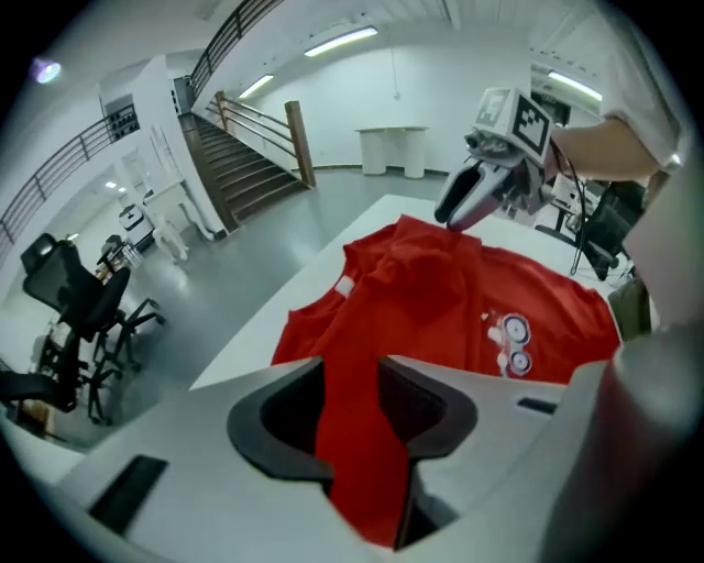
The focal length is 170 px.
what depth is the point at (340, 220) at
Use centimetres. Its depth is about 146.4 centimetres.
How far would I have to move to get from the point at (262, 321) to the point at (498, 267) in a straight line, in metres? Roughly 0.338 metres.
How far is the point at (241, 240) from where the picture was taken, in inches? Depth: 57.1 inches.
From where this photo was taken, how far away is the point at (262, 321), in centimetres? 19.7 centimetres.
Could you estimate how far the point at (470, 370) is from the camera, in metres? Around 0.122 metres.
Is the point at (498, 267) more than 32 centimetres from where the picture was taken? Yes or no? no
